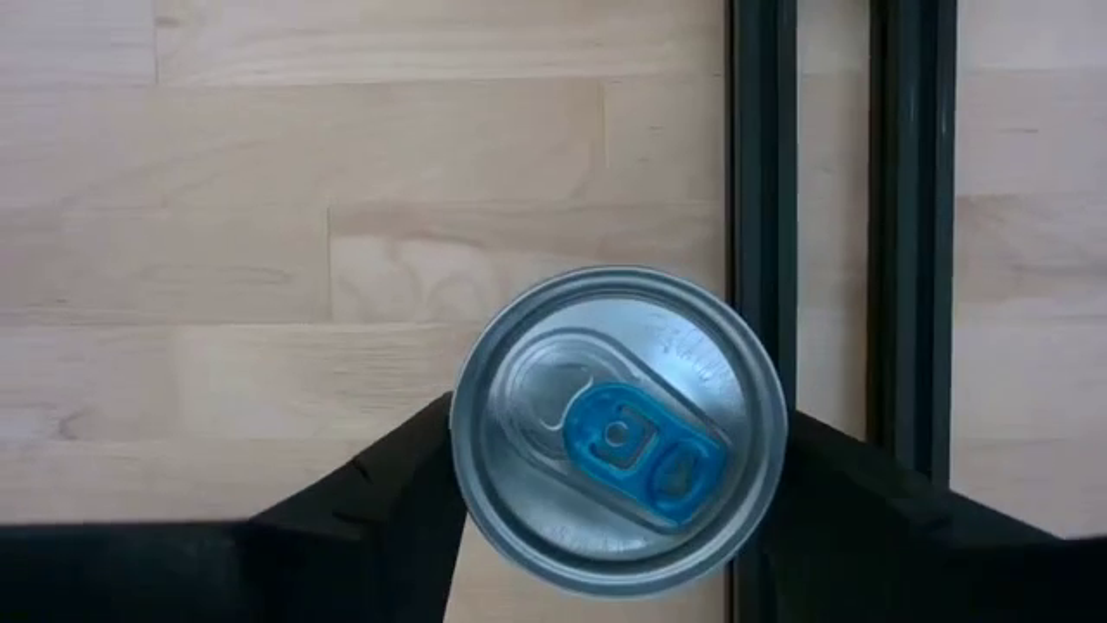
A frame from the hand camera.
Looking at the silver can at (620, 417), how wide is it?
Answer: 5 centimetres.
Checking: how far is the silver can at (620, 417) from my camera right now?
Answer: 8 centimetres.
